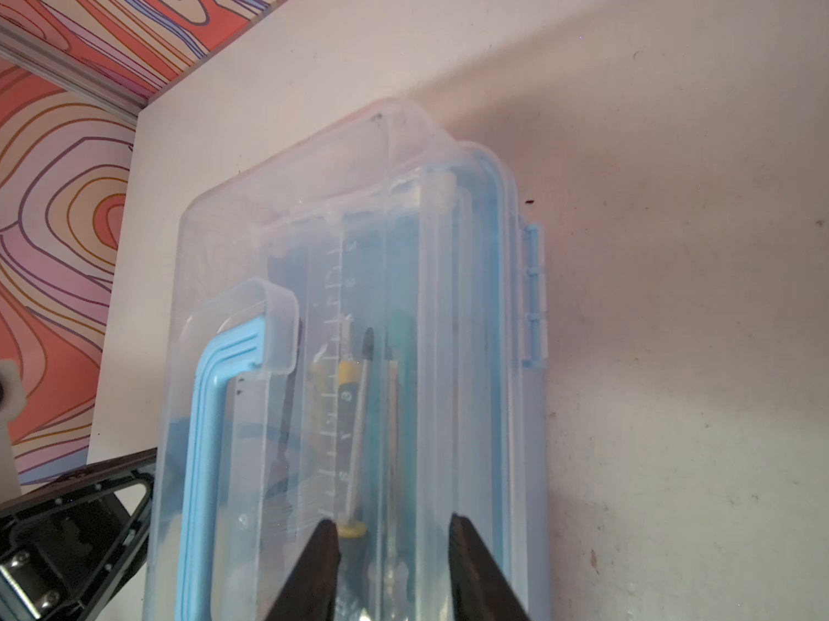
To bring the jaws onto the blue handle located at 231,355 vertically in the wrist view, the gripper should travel 2.0 cm up.
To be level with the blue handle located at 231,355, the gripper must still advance 5.2 cm.
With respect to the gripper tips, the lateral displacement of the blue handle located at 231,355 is 5.4 cm to the left.
